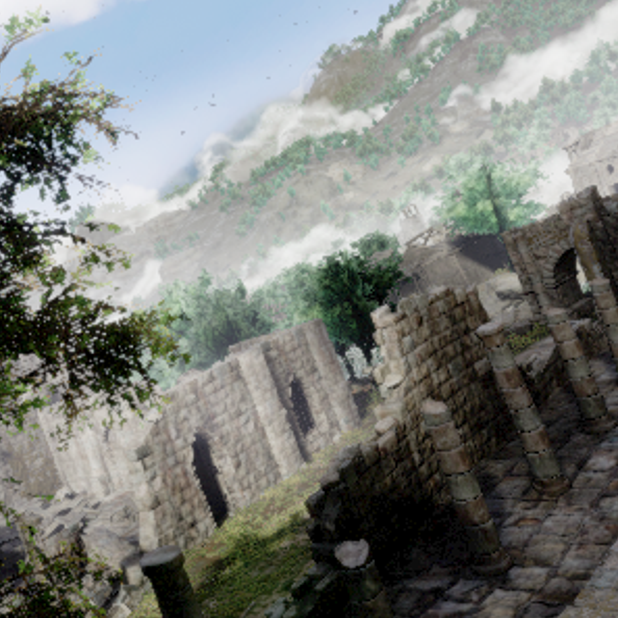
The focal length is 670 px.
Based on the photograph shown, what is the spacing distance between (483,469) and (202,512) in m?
12.3

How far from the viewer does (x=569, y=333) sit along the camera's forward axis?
19.2 meters

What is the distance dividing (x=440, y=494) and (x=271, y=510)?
1106 centimetres

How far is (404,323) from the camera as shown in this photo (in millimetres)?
18686

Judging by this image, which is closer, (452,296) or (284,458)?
(452,296)

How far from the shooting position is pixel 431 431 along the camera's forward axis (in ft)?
45.6

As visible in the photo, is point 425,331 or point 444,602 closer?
point 444,602

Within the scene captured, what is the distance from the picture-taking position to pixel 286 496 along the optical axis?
90.6ft

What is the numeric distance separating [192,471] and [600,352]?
15978 millimetres

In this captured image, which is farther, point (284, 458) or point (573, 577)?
point (284, 458)

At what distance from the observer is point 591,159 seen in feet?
248

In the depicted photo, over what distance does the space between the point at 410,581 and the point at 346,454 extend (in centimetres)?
284

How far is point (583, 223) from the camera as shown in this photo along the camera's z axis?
2995 centimetres

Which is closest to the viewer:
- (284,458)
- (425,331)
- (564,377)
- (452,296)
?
(425,331)

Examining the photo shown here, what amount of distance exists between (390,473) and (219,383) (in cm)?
1375

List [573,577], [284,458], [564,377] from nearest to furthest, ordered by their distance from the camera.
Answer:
[573,577] < [564,377] < [284,458]

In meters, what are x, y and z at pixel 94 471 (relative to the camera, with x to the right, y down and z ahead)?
(-13.27, 10.01, 39.41)

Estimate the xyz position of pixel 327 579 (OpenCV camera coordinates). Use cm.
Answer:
(24, 559, 1432)

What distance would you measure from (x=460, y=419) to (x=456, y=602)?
21.9 feet

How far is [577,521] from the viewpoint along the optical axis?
49.8 feet

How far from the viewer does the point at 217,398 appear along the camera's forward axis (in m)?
28.7

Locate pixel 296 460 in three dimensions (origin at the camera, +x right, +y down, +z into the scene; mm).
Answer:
(-832, 6903, 31019)

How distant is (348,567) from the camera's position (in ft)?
37.2
